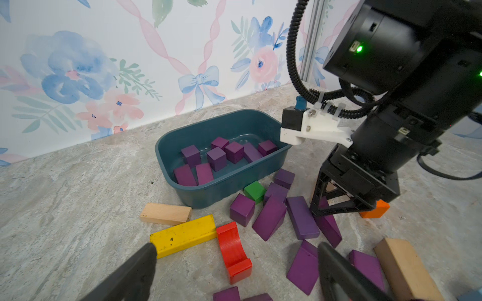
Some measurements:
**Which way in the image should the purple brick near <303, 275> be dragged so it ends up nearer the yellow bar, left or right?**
left

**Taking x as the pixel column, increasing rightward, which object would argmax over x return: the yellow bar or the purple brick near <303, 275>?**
the purple brick

